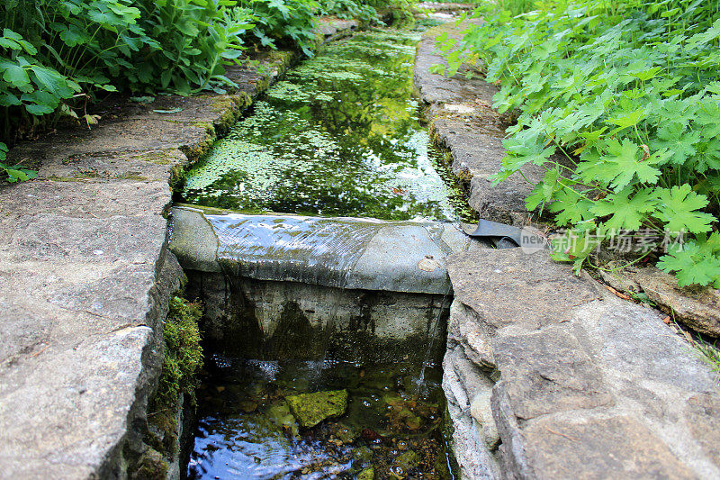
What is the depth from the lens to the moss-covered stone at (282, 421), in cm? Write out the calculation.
Opposite edges: (274, 403), (294, 436)
True size parallel to the image plane ≈ 16.7 cm
Size in the image = √((294 − 274)² + (436 − 403)²) = 39 px
Focal length ≈ 490 px
Distance from the camera = focal length × true size ÷ size in the image = 490 × 16.7 ÷ 39 = 209.8 cm
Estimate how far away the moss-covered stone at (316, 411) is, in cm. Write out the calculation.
Opposite edges: (287, 403), (348, 394)
True size parallel to the image plane ≈ 26.6 cm
Size in the image = √((348 − 287)² + (403 − 394)²) = 62 px
Distance from the camera = focal length × true size ÷ size in the image = 490 × 26.6 ÷ 62 = 210.2 cm
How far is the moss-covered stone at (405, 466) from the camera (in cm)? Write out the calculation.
Opposite edges: (414, 451), (393, 476)
True size parallel to the image plane ≈ 12.8 cm
Size in the image = √((414 − 393)² + (476 − 451)²) = 33 px
Distance from the camera = focal length × true size ÷ size in the image = 490 × 12.8 ÷ 33 = 190.1 cm
